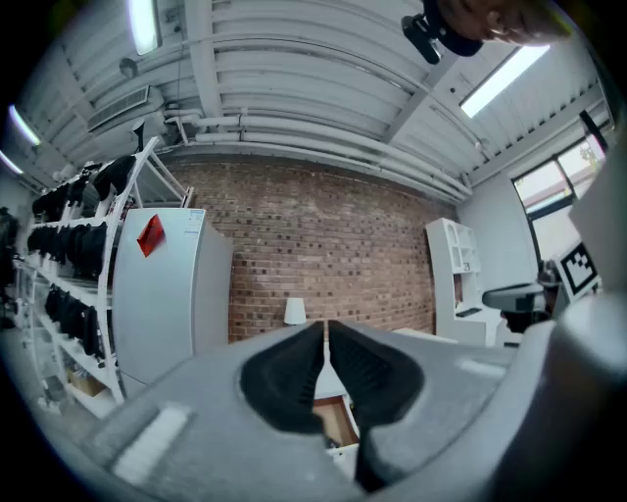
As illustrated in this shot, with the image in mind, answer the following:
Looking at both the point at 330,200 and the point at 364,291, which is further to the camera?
the point at 330,200

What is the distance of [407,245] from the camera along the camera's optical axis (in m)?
1.529

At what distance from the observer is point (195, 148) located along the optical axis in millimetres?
1183

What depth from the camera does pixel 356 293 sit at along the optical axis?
49.29 inches

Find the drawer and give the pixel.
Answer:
(335, 425)

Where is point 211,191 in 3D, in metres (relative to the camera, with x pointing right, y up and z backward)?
(-1.004, 0.521, -1.140)

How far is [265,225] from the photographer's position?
1199 mm

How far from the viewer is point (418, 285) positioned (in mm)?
1447

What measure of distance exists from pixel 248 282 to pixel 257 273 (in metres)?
0.102

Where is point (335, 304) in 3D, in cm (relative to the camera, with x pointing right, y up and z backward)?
(13.3, -47.4, -118.6)

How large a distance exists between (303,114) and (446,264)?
2223 mm

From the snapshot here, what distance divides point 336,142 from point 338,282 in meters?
1.375

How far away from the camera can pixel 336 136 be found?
114.6 cm

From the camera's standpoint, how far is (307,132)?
1.194 meters

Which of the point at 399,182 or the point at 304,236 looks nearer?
the point at 304,236

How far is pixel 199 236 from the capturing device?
1.697 feet

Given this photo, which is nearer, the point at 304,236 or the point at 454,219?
the point at 304,236

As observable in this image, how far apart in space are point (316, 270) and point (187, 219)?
948 mm
